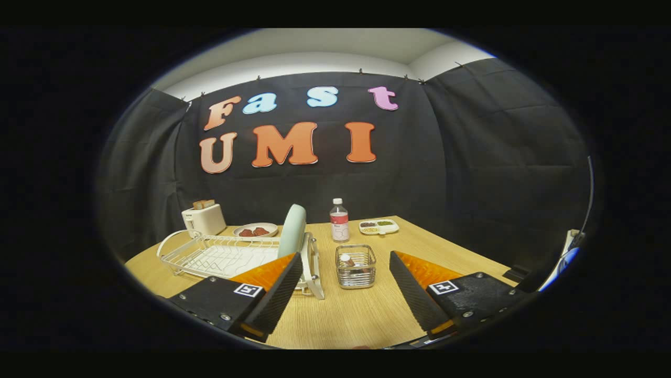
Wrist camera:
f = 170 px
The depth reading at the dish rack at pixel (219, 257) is 0.401 m.
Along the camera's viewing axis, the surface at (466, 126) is 0.631 m out.
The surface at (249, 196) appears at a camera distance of 0.827 m.
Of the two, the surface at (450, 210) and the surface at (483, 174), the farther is the surface at (450, 210).
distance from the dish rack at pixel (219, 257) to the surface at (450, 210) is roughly 1.113 m
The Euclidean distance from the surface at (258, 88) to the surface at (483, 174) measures 1.339 m.
